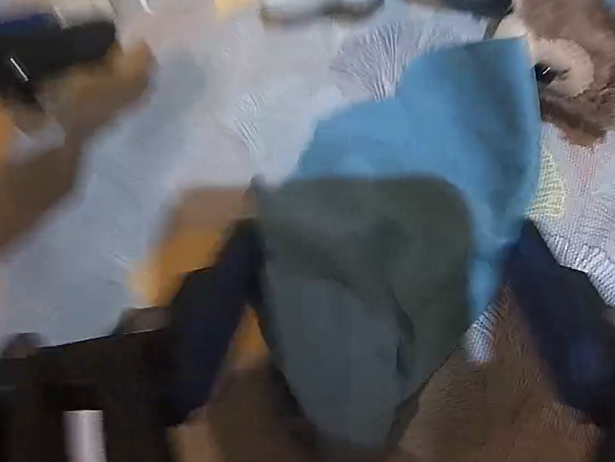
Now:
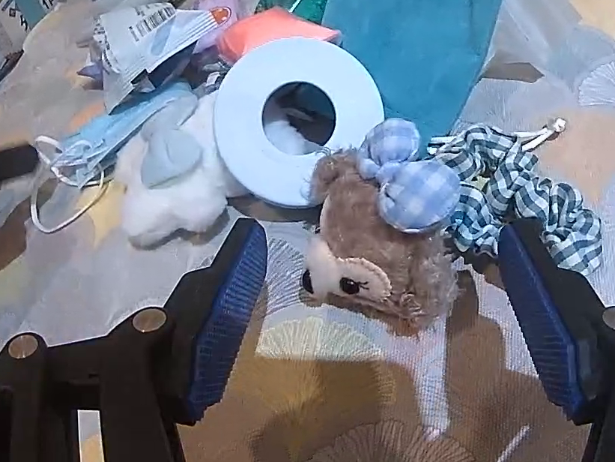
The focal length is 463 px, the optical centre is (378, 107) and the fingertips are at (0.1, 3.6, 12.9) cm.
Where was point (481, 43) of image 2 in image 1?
out of view
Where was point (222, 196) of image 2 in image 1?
out of view
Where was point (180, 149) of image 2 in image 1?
out of view
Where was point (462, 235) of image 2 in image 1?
out of view
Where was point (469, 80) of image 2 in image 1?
out of view
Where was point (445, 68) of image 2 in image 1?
out of view
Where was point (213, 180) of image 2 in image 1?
out of view
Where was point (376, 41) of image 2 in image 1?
out of view
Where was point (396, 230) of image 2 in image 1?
[612, 18]
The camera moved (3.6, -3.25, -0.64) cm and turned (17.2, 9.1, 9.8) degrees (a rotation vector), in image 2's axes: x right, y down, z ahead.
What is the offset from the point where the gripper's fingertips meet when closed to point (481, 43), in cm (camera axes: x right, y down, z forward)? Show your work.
In image 1: out of view, so can't triangulate
Depth: about 18.6 cm
Right of the camera = (x - centre x) * depth / focal length = (481 - 378) * 18.6 / 463 = 4.1 cm
Down from the camera = (y - centre y) * depth / focal length = (43 - 107) * 18.6 / 463 = -2.6 cm
From the fingertips = (right, down, depth) - fingertips = (4.1, -2.6, 18.6) - (0.1, 3.6, 12.9) = (4.0, -6.2, 5.7) cm
If I closed now, would that point be between the fingertips? no
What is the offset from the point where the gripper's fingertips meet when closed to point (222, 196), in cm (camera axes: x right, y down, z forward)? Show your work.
In image 1: out of view, so can't triangulate
Depth: about 17.6 cm
Right of the camera: about -6.3 cm
Down from the camera: about 3.6 cm
From the fingertips = (right, down, depth) - fingertips = (-6.3, 3.6, 17.6) - (0.1, 3.6, 12.9) = (-6.4, 0.0, 4.7) cm
If I closed now, would that point be between the fingertips? no
